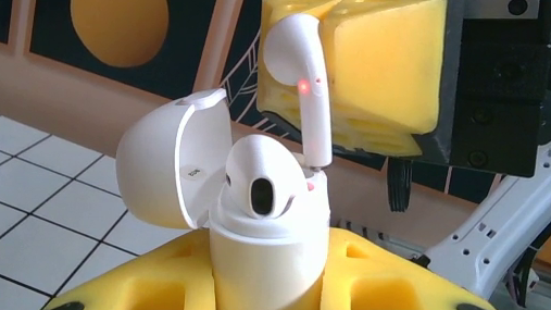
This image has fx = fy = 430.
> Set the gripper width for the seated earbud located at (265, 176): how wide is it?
12 mm
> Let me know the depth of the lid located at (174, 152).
70 mm
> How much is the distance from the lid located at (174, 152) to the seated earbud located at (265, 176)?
15 mm
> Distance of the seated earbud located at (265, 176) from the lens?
68 mm
